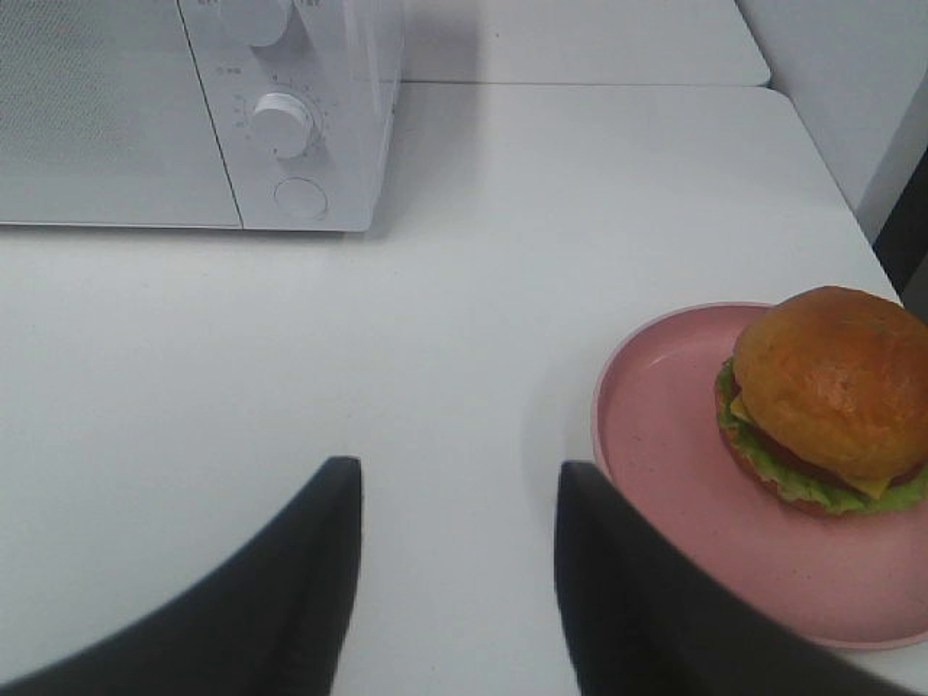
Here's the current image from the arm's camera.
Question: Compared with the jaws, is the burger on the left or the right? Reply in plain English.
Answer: Right, as far as I can tell.

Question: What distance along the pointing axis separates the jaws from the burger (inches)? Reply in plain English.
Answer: Still 7.8 inches.

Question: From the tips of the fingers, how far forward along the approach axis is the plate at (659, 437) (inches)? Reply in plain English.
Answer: Around 10.3 inches to go.

